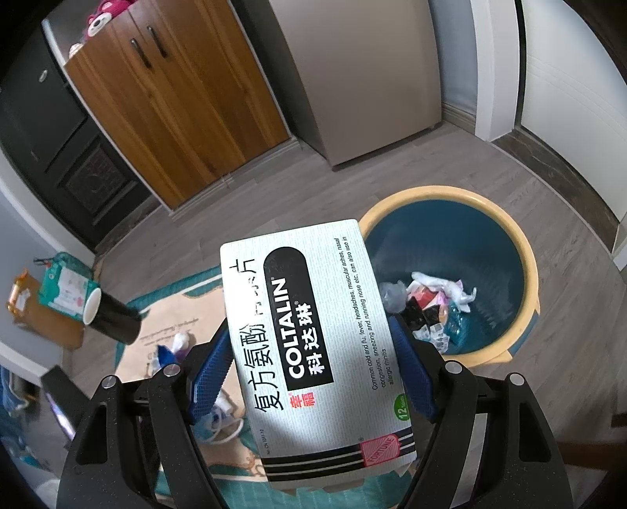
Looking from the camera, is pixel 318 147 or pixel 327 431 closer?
pixel 327 431

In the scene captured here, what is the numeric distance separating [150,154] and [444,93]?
1.235m

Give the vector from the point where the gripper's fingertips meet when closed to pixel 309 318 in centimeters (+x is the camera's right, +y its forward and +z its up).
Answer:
(-0.3, -2.8, 1.1)

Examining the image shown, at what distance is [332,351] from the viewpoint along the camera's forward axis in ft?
0.314

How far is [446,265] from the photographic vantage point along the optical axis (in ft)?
1.380

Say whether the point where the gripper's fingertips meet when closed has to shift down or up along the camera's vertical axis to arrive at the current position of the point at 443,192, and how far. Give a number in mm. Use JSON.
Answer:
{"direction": "up", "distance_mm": 137}

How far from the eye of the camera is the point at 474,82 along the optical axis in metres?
0.577

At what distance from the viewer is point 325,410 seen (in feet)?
0.282

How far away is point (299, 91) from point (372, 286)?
72.5cm

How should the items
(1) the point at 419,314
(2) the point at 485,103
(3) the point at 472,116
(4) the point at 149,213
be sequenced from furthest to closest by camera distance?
(4) the point at 149,213 → (3) the point at 472,116 → (2) the point at 485,103 → (1) the point at 419,314

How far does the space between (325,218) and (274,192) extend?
273 mm

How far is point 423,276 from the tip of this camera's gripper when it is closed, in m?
0.409

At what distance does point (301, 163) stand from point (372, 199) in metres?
0.379

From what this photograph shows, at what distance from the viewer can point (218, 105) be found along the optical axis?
684mm

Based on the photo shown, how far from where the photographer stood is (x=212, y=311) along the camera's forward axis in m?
0.363

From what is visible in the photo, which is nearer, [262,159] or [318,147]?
[318,147]

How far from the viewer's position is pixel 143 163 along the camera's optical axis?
2.291 feet

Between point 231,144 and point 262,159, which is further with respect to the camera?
point 262,159

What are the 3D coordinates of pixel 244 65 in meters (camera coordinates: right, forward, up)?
(-0.243, 0.613, 0.671)

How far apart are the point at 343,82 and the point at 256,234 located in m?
0.565

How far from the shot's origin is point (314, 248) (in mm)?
112

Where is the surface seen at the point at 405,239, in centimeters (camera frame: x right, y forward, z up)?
(15.1, 38.1, 3.2)

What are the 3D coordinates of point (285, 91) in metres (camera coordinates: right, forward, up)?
(-0.107, 0.725, 0.614)

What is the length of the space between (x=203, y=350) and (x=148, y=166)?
37.41 inches

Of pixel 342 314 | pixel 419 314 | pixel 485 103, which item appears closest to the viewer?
pixel 342 314

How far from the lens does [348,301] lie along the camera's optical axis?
104 millimetres

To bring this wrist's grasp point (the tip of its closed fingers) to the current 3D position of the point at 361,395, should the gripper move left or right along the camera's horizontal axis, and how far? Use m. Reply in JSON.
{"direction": "right", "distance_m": 0.018}
